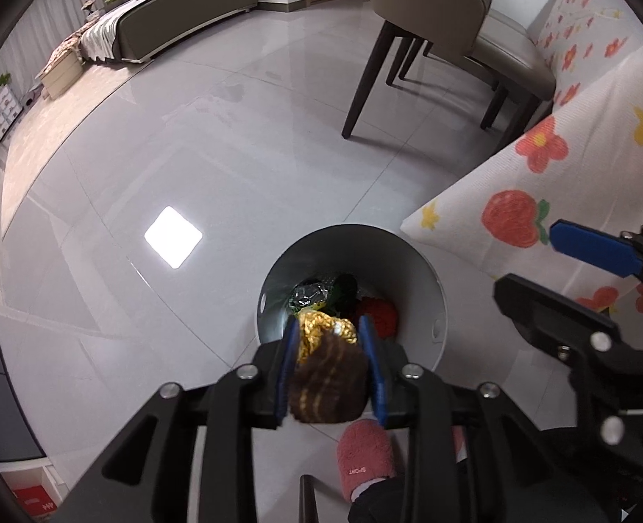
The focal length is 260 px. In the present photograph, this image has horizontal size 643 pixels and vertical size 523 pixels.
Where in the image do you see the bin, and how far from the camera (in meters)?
[417,281], 0.337 meters

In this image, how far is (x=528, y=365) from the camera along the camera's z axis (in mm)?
502

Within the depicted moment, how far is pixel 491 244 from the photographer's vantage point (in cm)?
15.6

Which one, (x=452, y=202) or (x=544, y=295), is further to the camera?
(x=452, y=202)

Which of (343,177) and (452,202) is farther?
(343,177)

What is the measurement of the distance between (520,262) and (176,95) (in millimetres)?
1235

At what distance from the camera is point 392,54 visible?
36.97 inches

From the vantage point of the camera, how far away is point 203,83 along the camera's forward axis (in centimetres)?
83.7

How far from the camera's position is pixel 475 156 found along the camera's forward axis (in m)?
0.725

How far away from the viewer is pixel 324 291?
19.29 inches

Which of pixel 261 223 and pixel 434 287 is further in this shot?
pixel 261 223

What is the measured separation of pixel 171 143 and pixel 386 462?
3.509ft

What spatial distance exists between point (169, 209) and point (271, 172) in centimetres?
30.4

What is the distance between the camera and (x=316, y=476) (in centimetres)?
42.3

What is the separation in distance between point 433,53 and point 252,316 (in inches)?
60.91

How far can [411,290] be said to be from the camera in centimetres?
36.7

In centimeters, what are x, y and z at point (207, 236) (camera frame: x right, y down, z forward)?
(-28.1, -6.2, 60.0)

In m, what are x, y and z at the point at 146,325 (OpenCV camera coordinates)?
(-0.430, 0.158, 0.518)

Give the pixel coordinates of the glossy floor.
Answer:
(243, 132)
